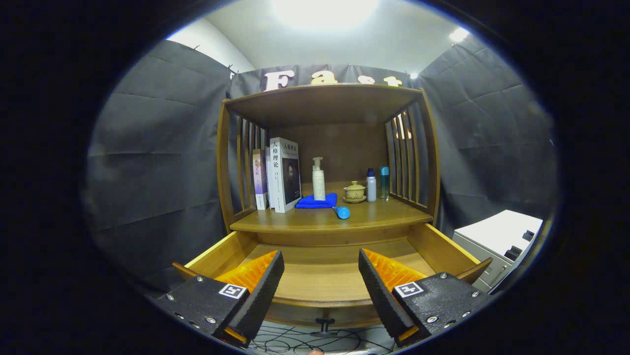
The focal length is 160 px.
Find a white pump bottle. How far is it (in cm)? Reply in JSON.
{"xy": [318, 173], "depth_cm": 58.9}
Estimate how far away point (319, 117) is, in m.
0.55
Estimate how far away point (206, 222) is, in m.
0.81
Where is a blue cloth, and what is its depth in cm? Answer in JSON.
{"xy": [307, 202], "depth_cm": 55.4}
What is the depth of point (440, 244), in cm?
25.0
